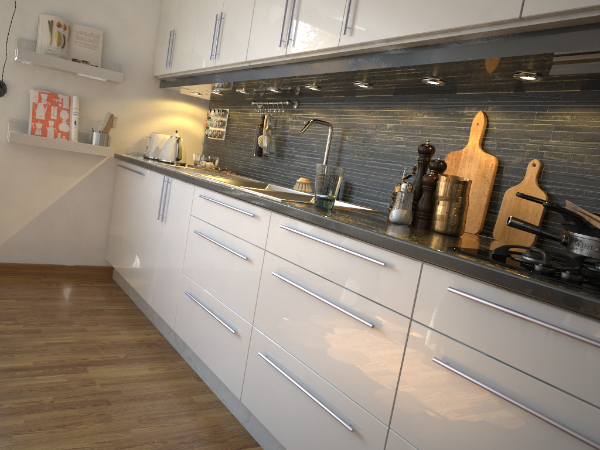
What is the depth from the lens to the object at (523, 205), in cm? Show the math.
Opposite edges: (537, 159), (511, 244)
True size across the line of sight ≈ 27.6 cm
Apparent size = √((537 − 511)² + (244 − 159)²) = 89 px
Focal length ≈ 520 px
Distance = focal length × true size ÷ apparent size = 520 × 27.6 ÷ 89 = 161.3 cm
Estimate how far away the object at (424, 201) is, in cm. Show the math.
Opposite edges: (432, 171), (420, 228)
True size across the line of sight ≈ 18.5 cm
Apparent size = √((432 − 420)² + (228 − 171)²) = 58 px
Distance = focal length × true size ÷ apparent size = 520 × 18.5 ÷ 58 = 165.9 cm
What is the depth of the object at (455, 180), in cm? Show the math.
Opposite edges: (438, 177), (472, 181)
True size across the line of sight ≈ 10.3 cm
Apparent size = √((472 − 438)² + (181 − 177)²) = 34 px
Distance = focal length × true size ÷ apparent size = 520 × 10.3 ÷ 34 = 157.5 cm
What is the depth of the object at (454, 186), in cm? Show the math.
Opposite edges: (436, 186), (469, 186)
True size across the line of sight ≈ 10.0 cm
Apparent size = 469 − 436 = 33 px
Distance = focal length × true size ÷ apparent size = 520 × 10.0 ÷ 33 = 157.6 cm
